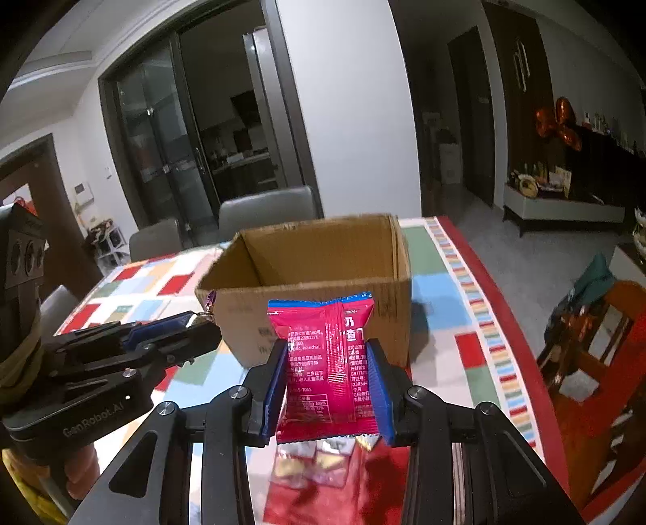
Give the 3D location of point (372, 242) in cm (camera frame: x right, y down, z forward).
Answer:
(6.4, -5.0, 34.1)

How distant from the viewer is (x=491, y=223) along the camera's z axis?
6.459ft

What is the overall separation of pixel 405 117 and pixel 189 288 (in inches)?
49.65

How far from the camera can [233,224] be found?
0.795 meters

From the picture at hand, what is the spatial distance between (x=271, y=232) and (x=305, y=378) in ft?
0.927

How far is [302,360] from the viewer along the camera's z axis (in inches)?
4.23

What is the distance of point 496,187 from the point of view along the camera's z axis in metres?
2.017

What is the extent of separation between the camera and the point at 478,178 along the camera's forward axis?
2.468 m

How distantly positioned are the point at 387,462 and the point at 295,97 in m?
1.449

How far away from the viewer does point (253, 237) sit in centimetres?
36.2

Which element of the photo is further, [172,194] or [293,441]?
[172,194]

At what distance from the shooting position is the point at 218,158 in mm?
3300

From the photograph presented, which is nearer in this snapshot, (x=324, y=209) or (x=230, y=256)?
(x=230, y=256)

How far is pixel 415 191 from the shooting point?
1.309 meters

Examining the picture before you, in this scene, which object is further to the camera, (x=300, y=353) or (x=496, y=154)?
(x=496, y=154)

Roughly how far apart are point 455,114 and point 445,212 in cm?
163.7

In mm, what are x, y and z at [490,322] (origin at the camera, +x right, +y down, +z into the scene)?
(246, 66, 312)
